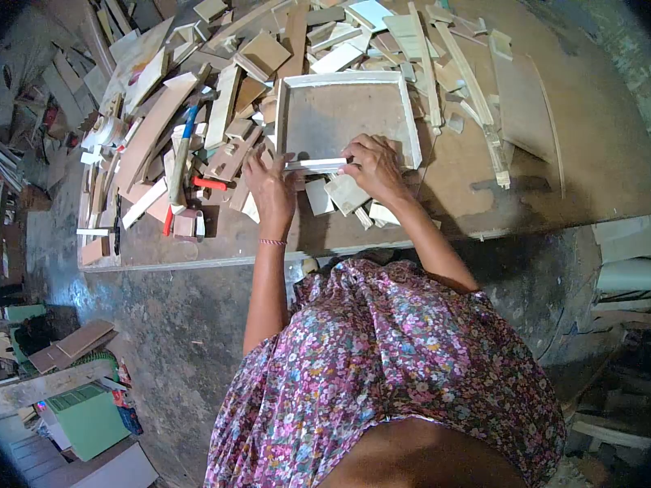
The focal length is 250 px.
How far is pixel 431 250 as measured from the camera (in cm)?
33.6

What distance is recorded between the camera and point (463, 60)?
41.2cm

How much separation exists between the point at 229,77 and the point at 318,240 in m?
0.454

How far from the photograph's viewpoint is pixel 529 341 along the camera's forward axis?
116.2 centimetres

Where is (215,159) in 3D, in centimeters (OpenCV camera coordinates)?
(-23.1, -17.6, 46.6)

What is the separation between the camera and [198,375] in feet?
5.062

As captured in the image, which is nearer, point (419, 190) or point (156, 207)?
point (419, 190)

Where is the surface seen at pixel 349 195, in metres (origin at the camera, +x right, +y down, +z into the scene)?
(0.040, -0.082, 0.417)

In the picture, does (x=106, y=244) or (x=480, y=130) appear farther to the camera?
(x=106, y=244)

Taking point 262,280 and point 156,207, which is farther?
point 156,207

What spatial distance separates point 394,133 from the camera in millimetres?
398

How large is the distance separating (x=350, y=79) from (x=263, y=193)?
289 millimetres

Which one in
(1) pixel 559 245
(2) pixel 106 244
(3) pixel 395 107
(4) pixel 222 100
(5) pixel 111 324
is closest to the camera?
(3) pixel 395 107

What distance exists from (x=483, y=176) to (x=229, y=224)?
1.774 ft

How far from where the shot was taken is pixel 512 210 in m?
0.424

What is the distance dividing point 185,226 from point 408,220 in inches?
17.33

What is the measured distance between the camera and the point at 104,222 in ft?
2.013

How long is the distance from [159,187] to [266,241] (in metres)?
0.368

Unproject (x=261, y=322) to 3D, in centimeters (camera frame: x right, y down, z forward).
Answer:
(-9.8, 11.9, 35.9)

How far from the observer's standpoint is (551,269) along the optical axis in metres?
1.229

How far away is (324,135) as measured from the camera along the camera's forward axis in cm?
40.6

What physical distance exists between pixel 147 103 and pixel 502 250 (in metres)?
1.856

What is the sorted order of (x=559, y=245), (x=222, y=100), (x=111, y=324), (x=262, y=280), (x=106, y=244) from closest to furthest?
(x=262, y=280) → (x=222, y=100) → (x=106, y=244) → (x=559, y=245) → (x=111, y=324)
